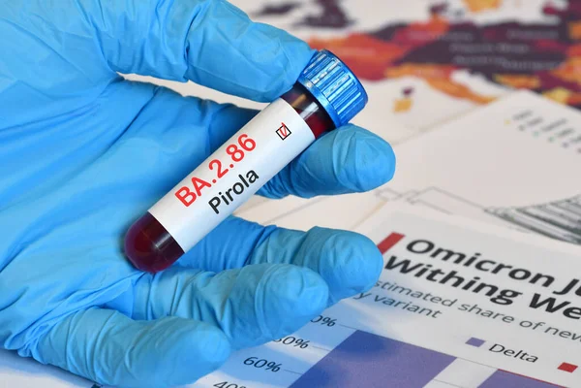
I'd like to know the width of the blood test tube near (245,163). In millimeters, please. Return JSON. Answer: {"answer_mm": 14}
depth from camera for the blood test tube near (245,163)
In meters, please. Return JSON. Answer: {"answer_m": 0.299}
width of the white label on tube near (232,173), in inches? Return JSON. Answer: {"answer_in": 0.6}
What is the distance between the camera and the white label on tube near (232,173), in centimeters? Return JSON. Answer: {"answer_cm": 29.9}
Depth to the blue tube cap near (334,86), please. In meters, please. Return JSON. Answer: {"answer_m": 0.301}
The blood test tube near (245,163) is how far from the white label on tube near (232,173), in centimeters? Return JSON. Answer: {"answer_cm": 0.4}
